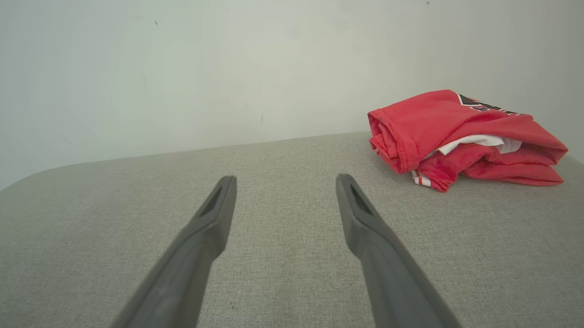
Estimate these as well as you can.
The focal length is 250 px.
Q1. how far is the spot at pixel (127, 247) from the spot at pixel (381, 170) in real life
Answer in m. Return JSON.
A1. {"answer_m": 0.322}

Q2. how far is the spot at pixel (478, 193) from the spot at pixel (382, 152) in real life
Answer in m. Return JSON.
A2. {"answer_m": 0.116}

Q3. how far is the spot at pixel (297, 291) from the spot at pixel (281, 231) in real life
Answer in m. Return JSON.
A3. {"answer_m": 0.068}

